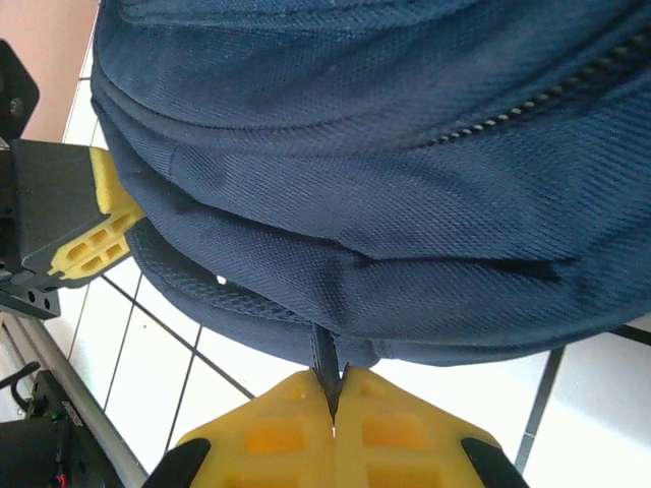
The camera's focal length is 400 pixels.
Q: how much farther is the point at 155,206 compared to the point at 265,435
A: Around 6.1 cm
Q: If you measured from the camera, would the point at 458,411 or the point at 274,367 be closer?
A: The point at 458,411
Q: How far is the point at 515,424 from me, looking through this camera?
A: Around 14.2 cm
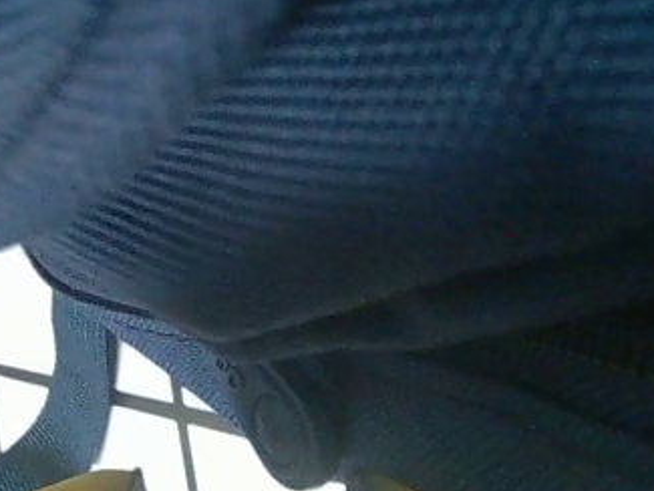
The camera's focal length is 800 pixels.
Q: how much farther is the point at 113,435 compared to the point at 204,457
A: Around 2.4 cm
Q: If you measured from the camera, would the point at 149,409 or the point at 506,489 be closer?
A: The point at 506,489
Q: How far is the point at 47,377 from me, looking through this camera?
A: Around 19.7 cm
